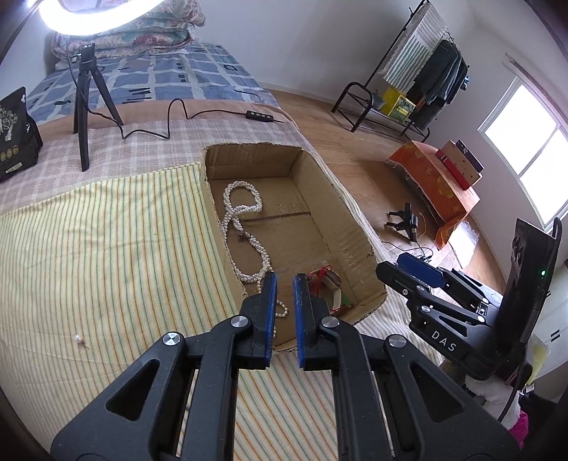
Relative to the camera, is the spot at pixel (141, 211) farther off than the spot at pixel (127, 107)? nope
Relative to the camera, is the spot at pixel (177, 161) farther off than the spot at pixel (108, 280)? yep
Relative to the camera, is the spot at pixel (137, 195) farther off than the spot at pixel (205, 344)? yep
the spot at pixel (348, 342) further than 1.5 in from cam yep
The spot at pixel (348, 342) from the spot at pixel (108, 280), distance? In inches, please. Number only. 9.1
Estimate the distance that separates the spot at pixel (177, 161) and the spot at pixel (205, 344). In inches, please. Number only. 12.1
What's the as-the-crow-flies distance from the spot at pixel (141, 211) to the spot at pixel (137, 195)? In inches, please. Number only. 1.1
